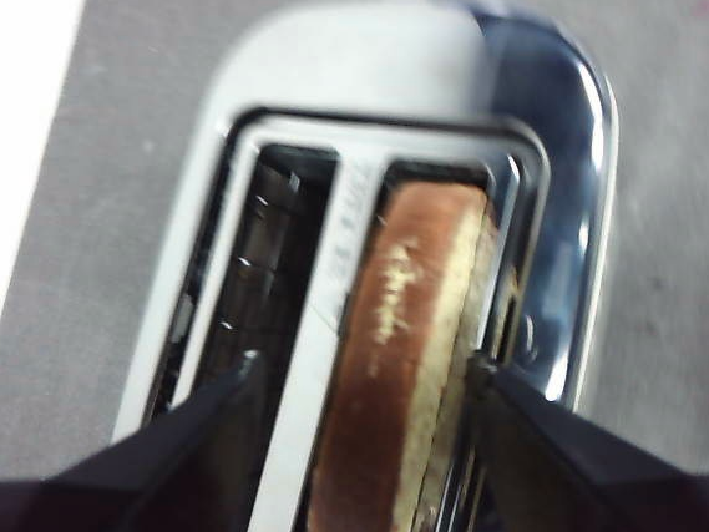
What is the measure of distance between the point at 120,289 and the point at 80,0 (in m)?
0.298

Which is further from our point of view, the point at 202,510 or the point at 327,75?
the point at 327,75

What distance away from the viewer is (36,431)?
500 millimetres

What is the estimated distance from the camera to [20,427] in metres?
0.509

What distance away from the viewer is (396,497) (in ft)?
0.410

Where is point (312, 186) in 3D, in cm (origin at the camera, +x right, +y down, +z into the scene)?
(-1.8, -3.4, 24.3)

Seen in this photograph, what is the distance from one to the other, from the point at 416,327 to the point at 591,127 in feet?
0.291

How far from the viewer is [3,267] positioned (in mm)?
528

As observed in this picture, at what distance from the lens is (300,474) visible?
18.9cm

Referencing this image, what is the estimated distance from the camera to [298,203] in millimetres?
245

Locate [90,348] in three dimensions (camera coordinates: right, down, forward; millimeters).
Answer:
(-222, 69, 484)

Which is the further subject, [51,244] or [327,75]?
[51,244]

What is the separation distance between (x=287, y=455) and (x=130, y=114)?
40.7 cm

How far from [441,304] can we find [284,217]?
0.411 ft

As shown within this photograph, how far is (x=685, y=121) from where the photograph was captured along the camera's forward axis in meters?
0.317

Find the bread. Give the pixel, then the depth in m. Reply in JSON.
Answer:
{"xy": [399, 368], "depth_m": 0.125}

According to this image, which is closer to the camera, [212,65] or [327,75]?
[327,75]

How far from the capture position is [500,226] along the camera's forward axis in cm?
17.1
